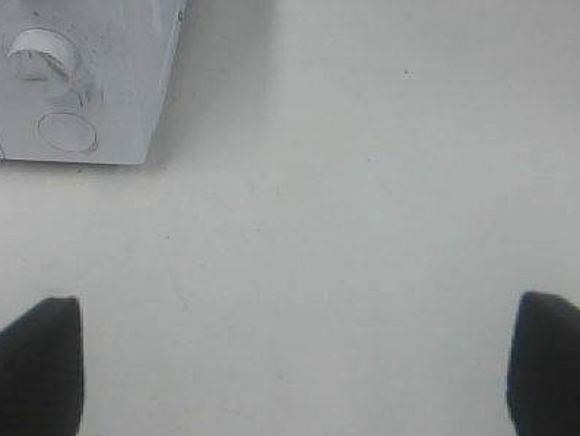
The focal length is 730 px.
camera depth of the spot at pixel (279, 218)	0.487 meters
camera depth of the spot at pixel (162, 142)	0.525 meters
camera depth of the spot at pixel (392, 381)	0.420 meters
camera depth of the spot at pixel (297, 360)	0.425 meters
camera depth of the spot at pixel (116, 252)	0.465 meters
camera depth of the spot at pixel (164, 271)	0.458 meters
